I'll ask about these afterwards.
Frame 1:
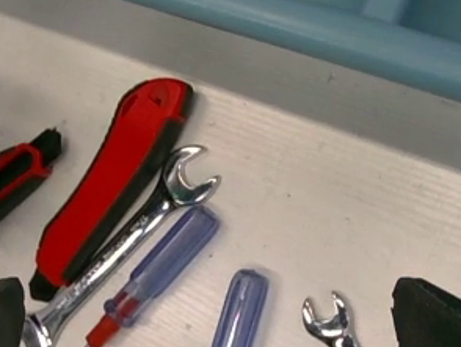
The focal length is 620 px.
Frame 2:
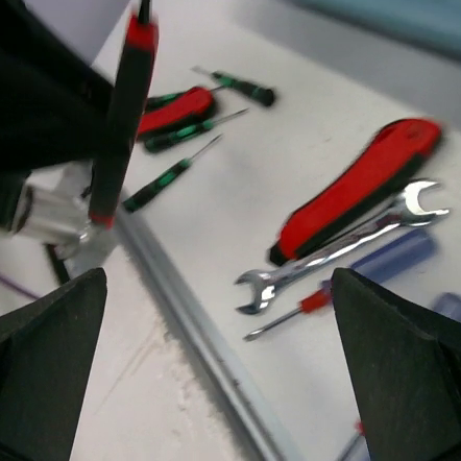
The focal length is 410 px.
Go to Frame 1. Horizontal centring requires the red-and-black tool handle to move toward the right.
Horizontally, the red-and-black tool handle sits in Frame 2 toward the right.
